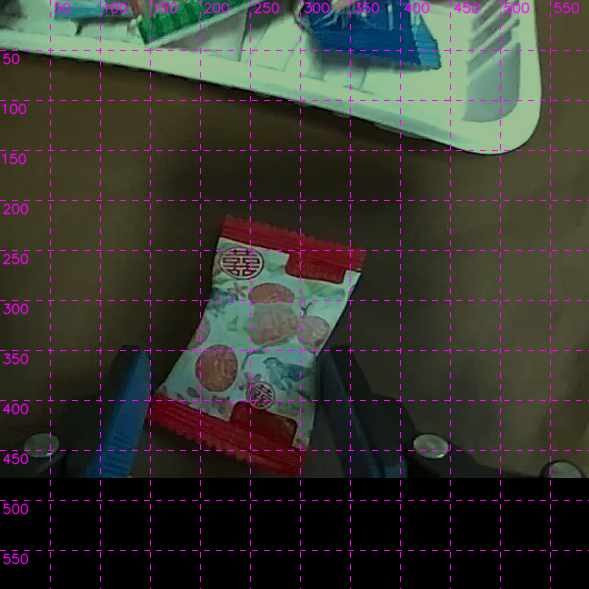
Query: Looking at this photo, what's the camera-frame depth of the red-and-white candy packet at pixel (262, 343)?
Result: 12.2 cm
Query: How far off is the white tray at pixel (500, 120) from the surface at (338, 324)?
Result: 8.4 cm
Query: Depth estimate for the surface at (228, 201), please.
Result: 16.1 cm
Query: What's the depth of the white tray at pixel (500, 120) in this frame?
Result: 13.9 cm
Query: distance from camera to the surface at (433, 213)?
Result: 15.8 cm
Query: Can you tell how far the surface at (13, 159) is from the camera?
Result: 16.9 cm
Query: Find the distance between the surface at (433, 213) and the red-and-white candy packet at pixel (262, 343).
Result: 7.6 cm
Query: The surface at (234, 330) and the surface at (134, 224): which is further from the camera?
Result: the surface at (134, 224)
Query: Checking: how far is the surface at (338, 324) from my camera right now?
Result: 14.5 cm
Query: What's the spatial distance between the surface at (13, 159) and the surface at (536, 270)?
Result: 20.8 cm
